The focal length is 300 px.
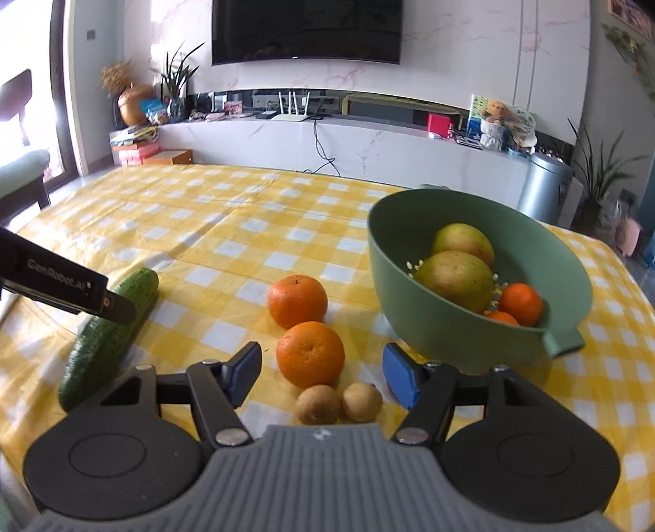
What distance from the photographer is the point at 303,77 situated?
163.4 cm

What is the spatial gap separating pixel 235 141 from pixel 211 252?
5.528 feet

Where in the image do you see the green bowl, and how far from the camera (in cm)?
(409, 311), 18.5 cm

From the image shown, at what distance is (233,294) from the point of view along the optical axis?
277mm

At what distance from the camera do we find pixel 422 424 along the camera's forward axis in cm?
6.1

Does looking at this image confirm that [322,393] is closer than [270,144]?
Yes

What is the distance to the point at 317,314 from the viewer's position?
23.2 centimetres

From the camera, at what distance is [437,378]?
8.4cm

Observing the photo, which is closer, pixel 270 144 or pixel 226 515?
pixel 226 515

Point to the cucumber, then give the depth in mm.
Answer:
(109, 340), 187 mm

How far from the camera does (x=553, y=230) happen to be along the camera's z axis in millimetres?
432

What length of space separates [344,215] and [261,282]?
0.17 meters

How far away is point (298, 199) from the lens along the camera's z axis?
1.471 ft

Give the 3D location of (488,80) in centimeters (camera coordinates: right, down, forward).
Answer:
(96.3, -113.3, 131.6)

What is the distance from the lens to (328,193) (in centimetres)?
46.8

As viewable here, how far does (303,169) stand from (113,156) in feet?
5.67

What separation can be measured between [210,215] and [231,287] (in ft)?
0.56

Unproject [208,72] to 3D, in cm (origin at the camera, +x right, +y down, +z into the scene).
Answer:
(-81.8, -145.2, 173.0)
